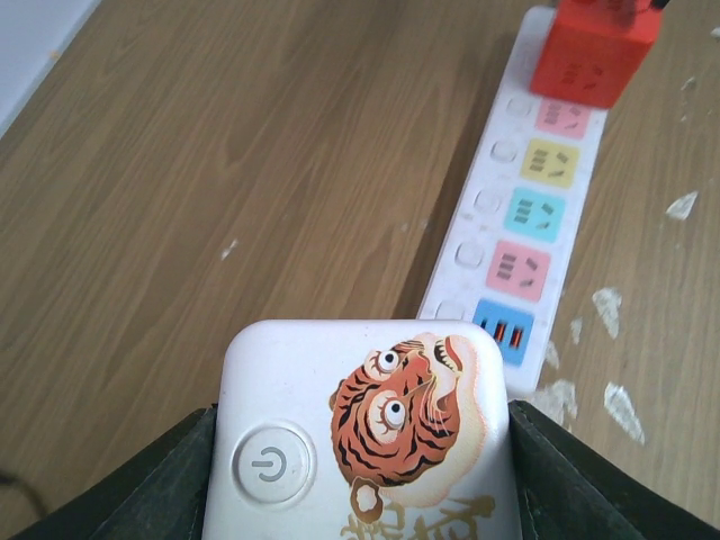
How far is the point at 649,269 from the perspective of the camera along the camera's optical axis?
29.8 cm

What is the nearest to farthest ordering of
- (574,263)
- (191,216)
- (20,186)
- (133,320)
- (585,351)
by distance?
1. (585,351)
2. (574,263)
3. (133,320)
4. (191,216)
5. (20,186)

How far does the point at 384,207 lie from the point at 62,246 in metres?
0.262

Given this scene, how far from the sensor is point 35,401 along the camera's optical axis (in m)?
0.311

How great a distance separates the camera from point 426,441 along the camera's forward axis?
0.078m

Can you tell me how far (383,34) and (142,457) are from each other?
1.371ft

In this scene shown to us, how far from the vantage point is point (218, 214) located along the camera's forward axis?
0.350 meters

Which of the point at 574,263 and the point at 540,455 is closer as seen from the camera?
the point at 540,455

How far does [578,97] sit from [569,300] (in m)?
0.144

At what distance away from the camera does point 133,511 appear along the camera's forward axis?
0.059 m

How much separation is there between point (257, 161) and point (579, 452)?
0.341 meters

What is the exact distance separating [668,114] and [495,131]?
0.483 ft

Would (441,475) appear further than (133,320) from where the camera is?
No

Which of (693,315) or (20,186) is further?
(20,186)

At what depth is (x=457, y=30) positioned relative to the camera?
1.288 ft

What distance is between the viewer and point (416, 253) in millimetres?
320

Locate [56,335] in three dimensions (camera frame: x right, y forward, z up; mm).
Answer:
(-226, 327, -46)

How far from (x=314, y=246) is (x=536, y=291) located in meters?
0.158

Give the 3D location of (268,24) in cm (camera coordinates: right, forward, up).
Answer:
(-8.6, 42.1, 24.1)

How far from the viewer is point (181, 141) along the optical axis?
14.98 inches

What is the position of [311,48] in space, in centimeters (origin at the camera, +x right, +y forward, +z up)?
(-4.3, 40.3, 20.8)

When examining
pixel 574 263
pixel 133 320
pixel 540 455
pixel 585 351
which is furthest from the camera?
pixel 133 320

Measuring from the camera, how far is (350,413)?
0.080 m
